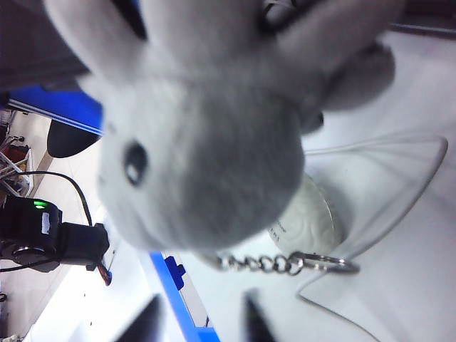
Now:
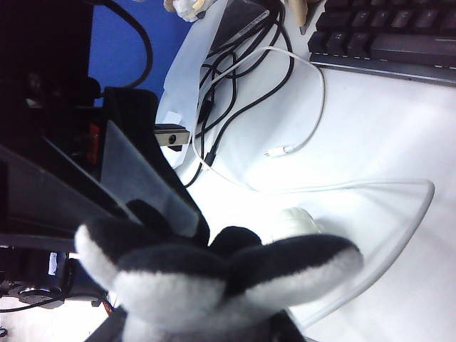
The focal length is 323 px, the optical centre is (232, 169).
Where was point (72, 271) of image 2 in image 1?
[65, 237]
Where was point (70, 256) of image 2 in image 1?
[63, 219]
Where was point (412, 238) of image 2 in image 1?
[417, 201]
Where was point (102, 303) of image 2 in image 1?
[97, 268]
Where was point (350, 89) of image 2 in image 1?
hidden
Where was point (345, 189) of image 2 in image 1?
[348, 152]
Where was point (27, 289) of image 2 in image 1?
[21, 248]
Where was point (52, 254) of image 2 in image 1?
[44, 214]
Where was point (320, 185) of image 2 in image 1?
[323, 148]
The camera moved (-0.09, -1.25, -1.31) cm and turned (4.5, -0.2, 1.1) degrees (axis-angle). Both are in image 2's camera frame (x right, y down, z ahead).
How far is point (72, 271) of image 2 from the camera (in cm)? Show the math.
Match in image 1: (65, 237)
Lens distortion: small
Without the rotation = (65, 237) rotated by (-4.5, 0.2, -1.1) degrees = (65, 267)
Parallax in x = 65 - 72 = -7 px, too small to triangulate
Estimated depth ≈ 46.2 cm
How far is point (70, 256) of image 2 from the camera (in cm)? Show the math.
Match in image 1: (63, 219)
Lens distortion: small
Without the rotation = (63, 219) rotated by (-4.5, 0.2, -1.1) degrees = (63, 249)
Parallax in x = 63 - 70 = -7 px, too small to triangulate
Estimated depth ≈ 48.0 cm
